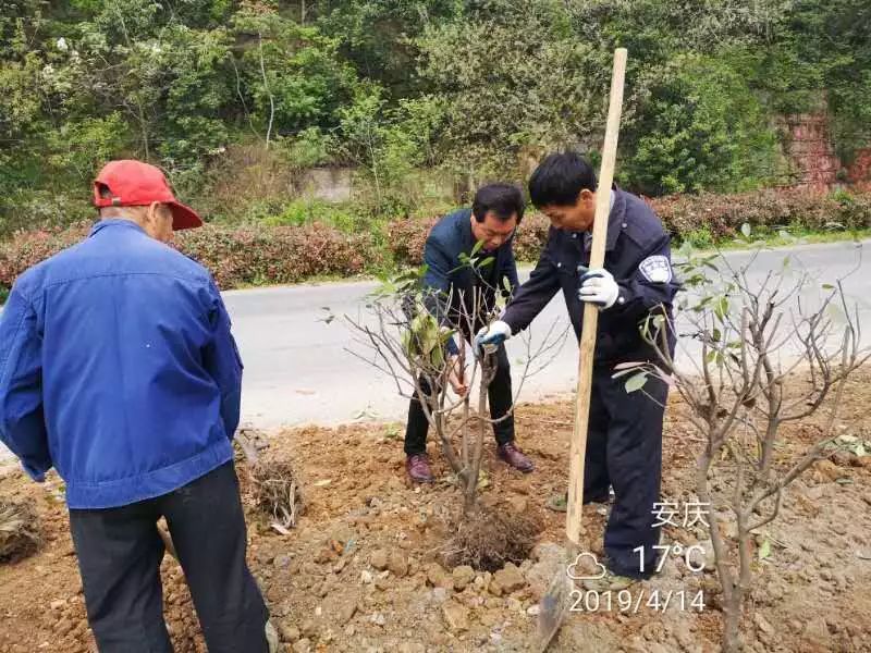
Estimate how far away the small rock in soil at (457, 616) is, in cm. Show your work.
Opposite edges: (455, 602), (455, 631)
Real span ≈ 10.3 cm
Apparent span = 631 - 602 = 29 px
Focal length ≈ 640 px
Distance from the camera = focal length * real span / apparent span = 640 * 10.3 / 29 = 227.3 cm
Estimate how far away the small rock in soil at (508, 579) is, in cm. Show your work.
Opposite edges: (491, 579), (525, 579)
Real span ≈ 12.7 cm
Apparent span = 525 - 491 = 34 px
Distance from the camera = focal length * real span / apparent span = 640 * 12.7 / 34 = 239.1 cm
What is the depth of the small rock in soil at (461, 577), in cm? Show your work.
Opposite edges: (461, 565), (461, 590)
Real span ≈ 9.4 cm
Apparent span = 590 - 565 = 25 px
Distance from the camera = focal length * real span / apparent span = 640 * 9.4 / 25 = 240.6 cm
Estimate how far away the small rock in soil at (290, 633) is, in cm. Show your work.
Opposite edges: (276, 622), (302, 638)
Real span ≈ 10.4 cm
Apparent span = sqrt((302 - 276)^2 + (638 - 622)^2) = 31 px
Distance from the camera = focal length * real span / apparent span = 640 * 10.4 / 31 = 214.7 cm
